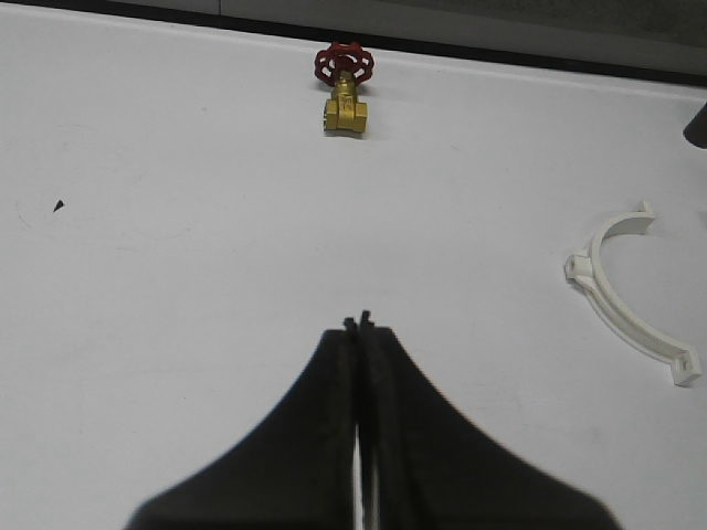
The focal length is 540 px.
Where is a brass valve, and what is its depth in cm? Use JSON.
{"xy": [343, 65], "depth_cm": 47.2}
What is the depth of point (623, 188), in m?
0.479
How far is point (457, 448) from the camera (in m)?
0.074
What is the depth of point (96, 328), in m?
0.322
